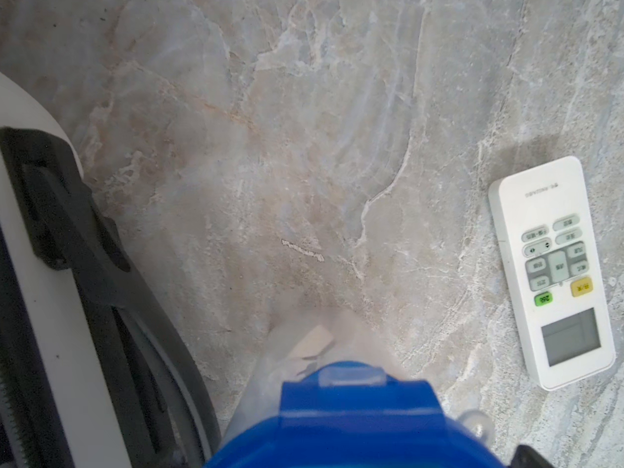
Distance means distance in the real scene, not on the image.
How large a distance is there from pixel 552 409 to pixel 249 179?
254mm

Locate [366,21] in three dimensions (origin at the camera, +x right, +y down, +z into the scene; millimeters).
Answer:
(33, -115, 207)

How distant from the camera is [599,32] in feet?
0.69

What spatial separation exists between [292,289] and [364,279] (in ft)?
0.15

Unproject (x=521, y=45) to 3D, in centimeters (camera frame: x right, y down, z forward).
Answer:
(13.0, -10.8, 20.9)

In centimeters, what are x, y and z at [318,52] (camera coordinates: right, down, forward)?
(0.5, -9.8, 20.7)

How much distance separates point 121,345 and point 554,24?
0.979 feet

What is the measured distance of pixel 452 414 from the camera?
0.21m

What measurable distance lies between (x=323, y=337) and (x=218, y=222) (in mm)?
92

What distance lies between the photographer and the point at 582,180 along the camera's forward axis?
7.56 inches

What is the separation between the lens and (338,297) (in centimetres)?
20.7

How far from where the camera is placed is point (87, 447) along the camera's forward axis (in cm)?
12.1

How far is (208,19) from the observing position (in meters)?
0.21

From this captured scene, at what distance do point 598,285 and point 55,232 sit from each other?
0.28 meters

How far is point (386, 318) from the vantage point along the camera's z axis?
0.682ft

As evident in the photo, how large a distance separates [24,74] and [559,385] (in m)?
0.36

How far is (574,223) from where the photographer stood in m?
0.19

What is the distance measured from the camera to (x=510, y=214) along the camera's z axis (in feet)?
0.63
